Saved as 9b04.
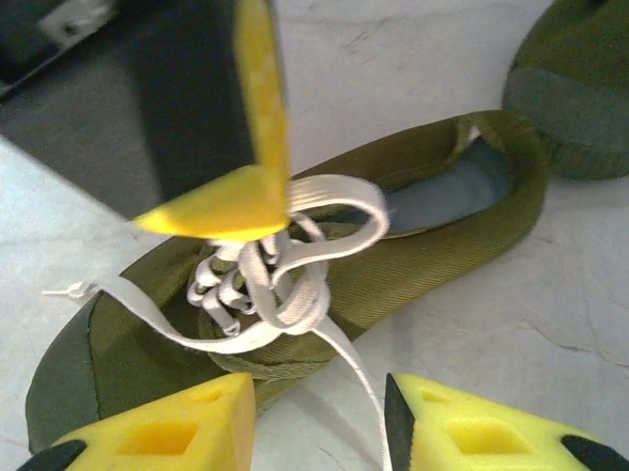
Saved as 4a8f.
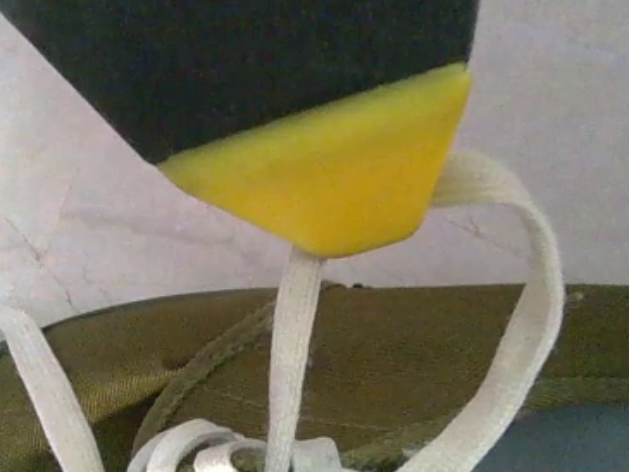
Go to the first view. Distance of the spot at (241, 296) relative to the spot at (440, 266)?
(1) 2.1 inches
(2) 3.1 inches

(2) 3.1 inches

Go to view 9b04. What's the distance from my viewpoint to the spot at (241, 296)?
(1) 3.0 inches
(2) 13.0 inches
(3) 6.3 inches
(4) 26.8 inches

(3) 6.3 inches

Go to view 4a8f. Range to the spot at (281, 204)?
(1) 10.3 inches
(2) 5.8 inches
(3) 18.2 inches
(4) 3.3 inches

(4) 3.3 inches

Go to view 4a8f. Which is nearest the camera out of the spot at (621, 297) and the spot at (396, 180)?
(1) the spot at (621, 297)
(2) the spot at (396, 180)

(2) the spot at (396, 180)

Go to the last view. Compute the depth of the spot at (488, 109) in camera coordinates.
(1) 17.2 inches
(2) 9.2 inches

(2) 9.2 inches

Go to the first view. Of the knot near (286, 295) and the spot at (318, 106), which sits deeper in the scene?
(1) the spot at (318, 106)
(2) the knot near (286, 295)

(1) the spot at (318, 106)

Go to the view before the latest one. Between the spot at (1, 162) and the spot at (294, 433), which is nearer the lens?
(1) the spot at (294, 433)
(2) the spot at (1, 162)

(1) the spot at (294, 433)

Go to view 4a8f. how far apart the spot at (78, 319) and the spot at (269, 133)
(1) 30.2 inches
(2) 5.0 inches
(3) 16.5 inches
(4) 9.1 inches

(2) 5.0 inches

